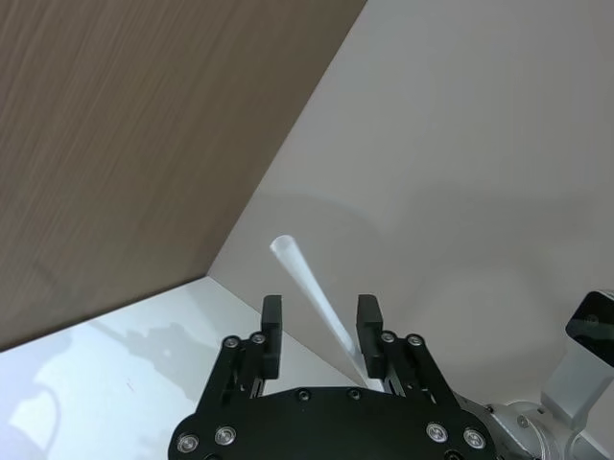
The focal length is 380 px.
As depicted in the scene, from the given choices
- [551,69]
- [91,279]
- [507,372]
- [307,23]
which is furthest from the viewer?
[507,372]

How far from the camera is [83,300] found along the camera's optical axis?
1.411 feet

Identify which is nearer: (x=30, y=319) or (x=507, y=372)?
(x=30, y=319)

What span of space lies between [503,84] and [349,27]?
271 mm

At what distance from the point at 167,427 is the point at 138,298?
22.7 centimetres

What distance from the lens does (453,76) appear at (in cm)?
61.7

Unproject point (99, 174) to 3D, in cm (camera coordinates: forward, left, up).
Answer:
(33.4, 18.5, 5.3)

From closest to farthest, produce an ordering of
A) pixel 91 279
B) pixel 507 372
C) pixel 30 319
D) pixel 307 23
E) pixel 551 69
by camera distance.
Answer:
1. pixel 30 319
2. pixel 91 279
3. pixel 307 23
4. pixel 551 69
5. pixel 507 372

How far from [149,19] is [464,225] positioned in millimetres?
546

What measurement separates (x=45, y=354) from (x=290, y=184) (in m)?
0.455

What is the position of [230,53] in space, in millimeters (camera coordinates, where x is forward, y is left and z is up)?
(396, 80, 192)

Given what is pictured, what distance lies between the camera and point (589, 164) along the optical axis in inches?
22.97

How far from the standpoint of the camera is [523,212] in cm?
61.4

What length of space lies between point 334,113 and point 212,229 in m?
0.296

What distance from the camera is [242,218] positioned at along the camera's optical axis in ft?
2.409

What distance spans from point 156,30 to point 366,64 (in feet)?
1.436

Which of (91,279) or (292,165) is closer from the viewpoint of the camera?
(91,279)

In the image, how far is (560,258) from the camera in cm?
60.7

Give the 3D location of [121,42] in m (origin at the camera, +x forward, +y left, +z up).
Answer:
(0.273, 0.136, 0.140)

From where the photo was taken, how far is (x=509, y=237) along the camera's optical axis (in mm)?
623

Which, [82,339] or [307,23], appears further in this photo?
[307,23]

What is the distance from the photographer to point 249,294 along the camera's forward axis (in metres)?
0.749

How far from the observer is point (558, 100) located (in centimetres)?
58.4
